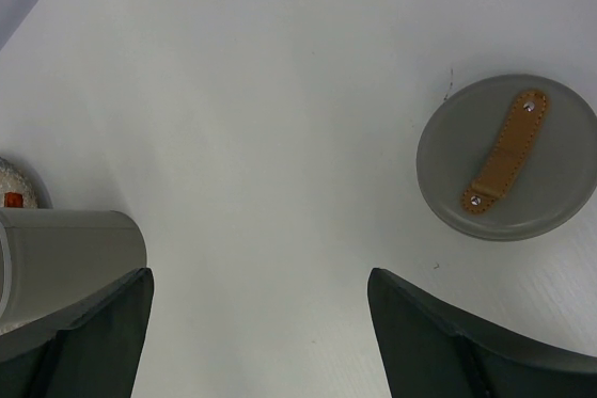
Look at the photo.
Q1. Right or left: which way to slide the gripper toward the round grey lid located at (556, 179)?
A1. right

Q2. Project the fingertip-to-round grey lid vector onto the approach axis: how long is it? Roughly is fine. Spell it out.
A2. ten centimetres

